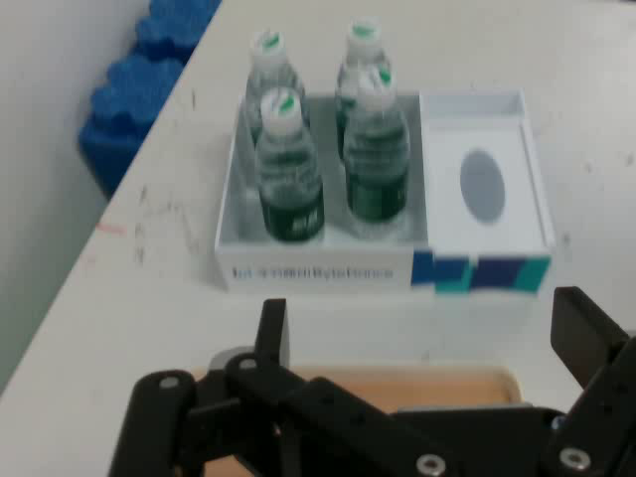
Prompt: What's the depth to the spot at pixel (422, 369)?
Response: ~53.2 cm.

Prompt: Please compute the straight-line distance between the spot at pixel (422, 369) and the spot at pixel (336, 178).
Response: ~23.6 cm.

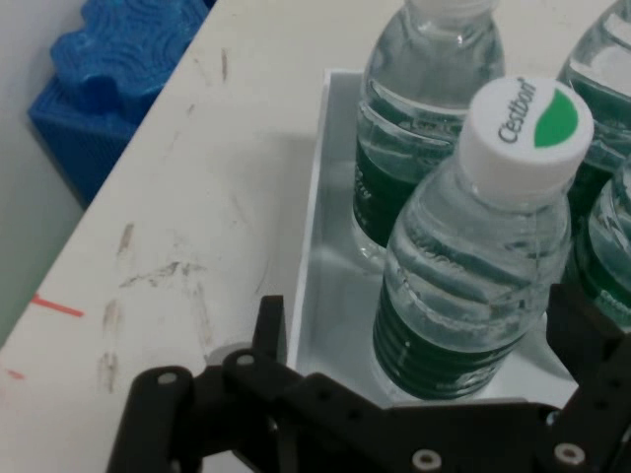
Prompt: What's the depth to the spot at pixel (200, 43)?
Response: ~44.4 cm.

Prompt: Please compute the straight-line distance between the spot at pixel (208, 306) and the spot at pixel (532, 174).
Response: ~22.2 cm.

